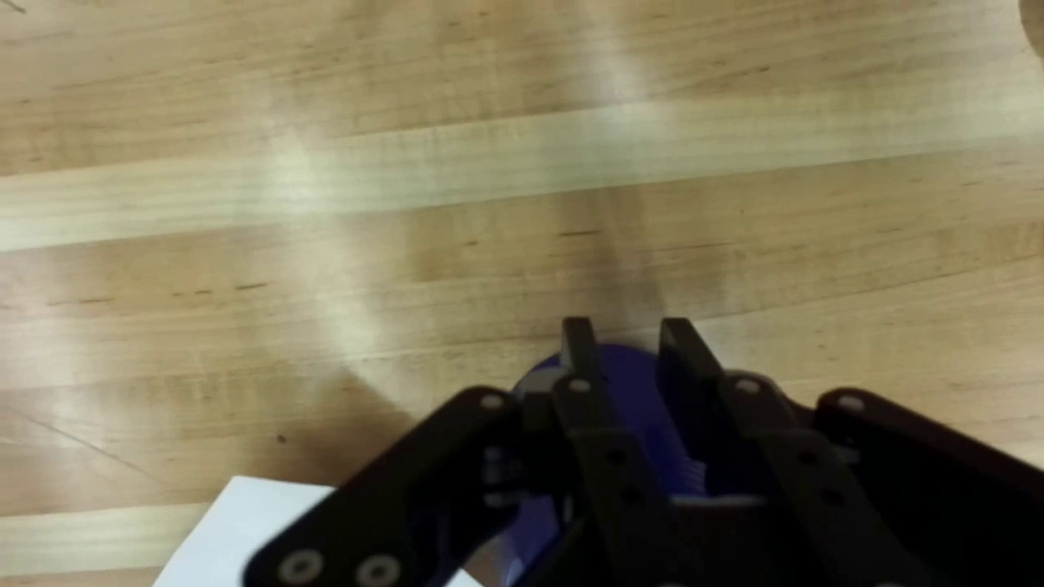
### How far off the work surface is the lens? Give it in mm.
around 207 millimetres

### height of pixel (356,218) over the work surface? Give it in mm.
around 0 millimetres

